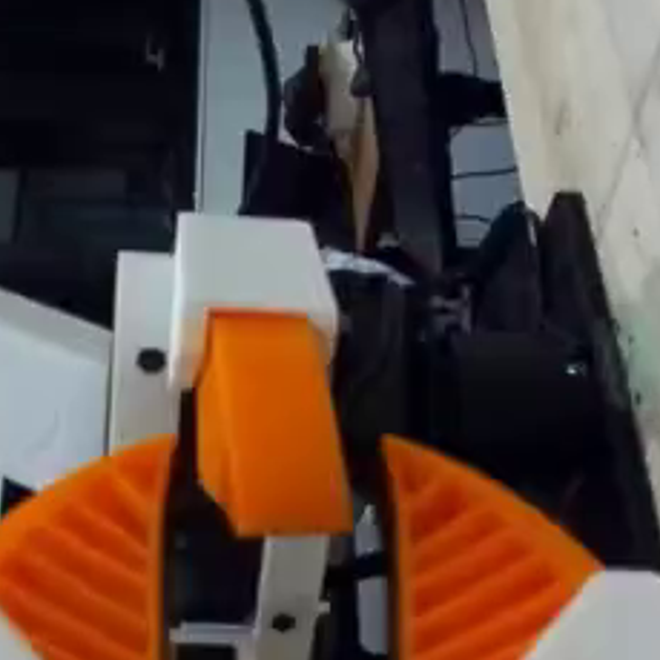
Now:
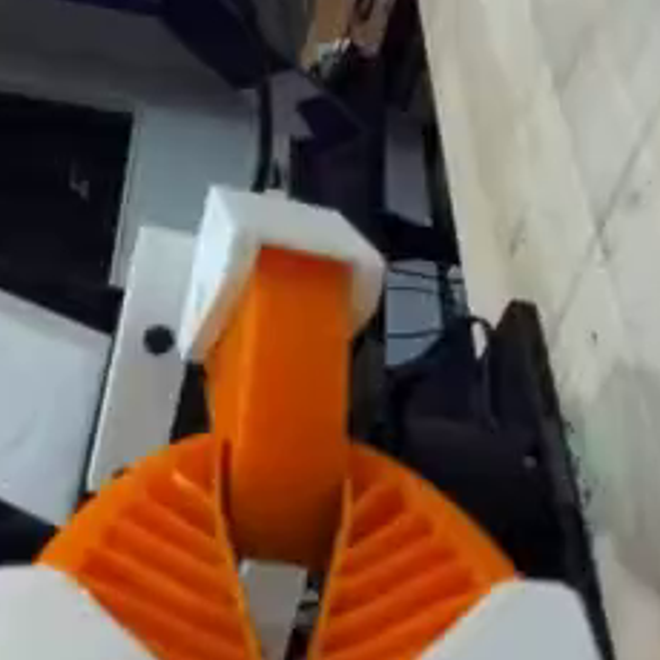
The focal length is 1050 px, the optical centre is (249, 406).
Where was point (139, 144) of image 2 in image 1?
[210, 3]
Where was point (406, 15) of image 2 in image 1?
out of view
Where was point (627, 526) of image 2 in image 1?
out of view
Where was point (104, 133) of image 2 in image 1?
out of view
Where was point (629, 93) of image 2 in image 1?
out of view
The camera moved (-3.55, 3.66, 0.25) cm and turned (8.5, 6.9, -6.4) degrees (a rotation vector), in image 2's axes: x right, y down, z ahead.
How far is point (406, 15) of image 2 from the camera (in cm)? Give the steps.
Match in image 1: out of view, so can't triangulate
Depth ≈ 108.1 cm
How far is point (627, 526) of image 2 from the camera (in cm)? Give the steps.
Match in image 1: out of view, so can't triangulate
Depth ≈ 37.7 cm
